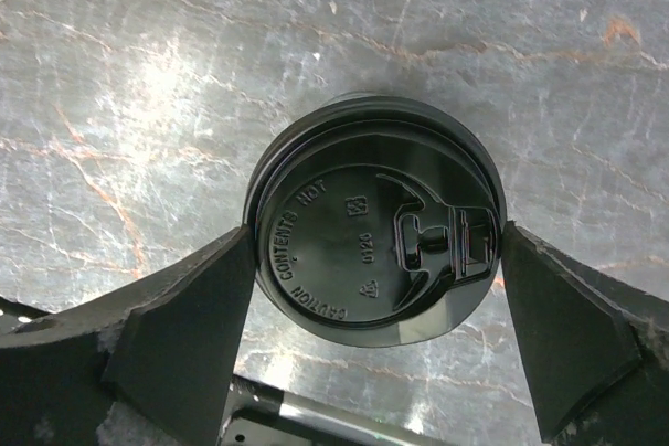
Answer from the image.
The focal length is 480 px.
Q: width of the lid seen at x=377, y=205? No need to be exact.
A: 8 cm
